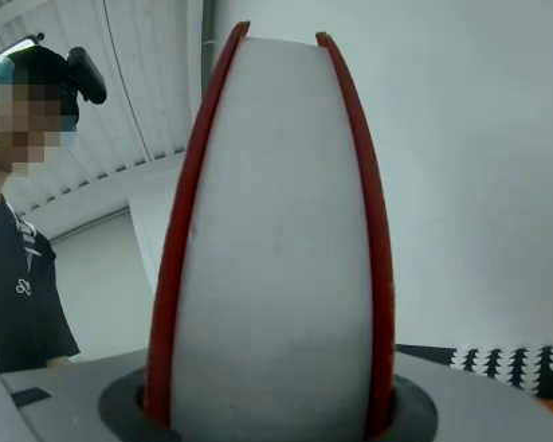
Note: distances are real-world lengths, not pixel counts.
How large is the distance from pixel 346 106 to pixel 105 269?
2.284 metres

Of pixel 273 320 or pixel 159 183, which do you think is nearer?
pixel 273 320

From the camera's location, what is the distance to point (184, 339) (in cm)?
5.7

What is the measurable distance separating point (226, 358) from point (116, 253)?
7.278 ft

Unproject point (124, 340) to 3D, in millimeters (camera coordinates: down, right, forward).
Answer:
(1053, -1373, 1375)

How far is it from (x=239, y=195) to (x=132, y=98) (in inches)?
74.96

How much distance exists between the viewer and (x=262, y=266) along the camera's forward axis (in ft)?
0.218

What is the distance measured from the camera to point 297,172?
3.04 inches

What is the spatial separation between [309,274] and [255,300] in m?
0.020

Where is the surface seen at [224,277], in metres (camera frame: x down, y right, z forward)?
(0.019, -0.017, 0.065)

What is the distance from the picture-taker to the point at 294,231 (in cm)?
7.0

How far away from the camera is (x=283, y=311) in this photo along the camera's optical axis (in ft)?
0.205

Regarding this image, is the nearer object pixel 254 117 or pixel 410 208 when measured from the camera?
pixel 254 117

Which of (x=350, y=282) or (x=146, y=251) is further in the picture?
(x=146, y=251)

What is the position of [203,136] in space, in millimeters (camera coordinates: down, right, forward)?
(-36, -31, 80)

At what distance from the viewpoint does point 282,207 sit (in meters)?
0.073

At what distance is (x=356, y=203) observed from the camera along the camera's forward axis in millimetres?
73

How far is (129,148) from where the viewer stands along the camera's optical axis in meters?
1.644

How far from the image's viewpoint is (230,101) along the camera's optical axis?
0.088 m

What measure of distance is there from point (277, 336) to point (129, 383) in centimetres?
5.9

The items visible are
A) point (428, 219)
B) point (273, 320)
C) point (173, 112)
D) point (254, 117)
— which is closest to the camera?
point (273, 320)

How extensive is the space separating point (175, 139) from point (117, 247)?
1.199m

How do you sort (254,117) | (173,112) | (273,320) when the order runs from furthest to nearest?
(173,112), (254,117), (273,320)
